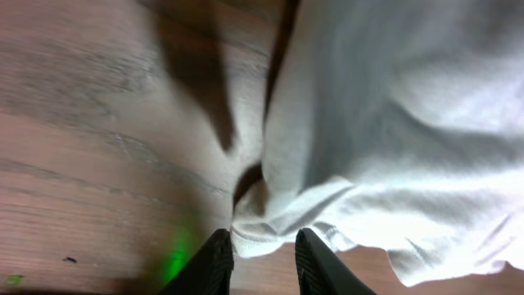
Is my end effector aligned on the cream garment at <394, 159> inside 0.02 meters? Reply YES or NO.
NO
How far forward until the jaws are level with the cream garment at <394, 159>, in m?
About 0.023 meters.
